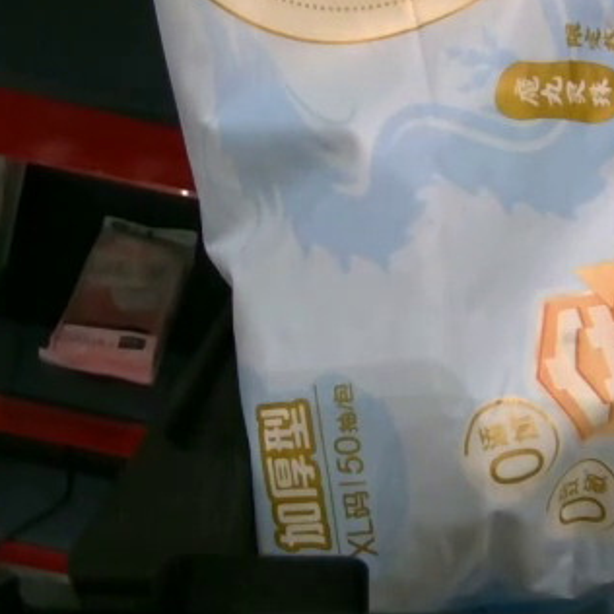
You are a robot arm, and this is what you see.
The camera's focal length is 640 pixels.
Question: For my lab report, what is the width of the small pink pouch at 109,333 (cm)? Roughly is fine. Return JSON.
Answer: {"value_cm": 11}

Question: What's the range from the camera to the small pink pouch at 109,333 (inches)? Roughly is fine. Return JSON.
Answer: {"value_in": 29}

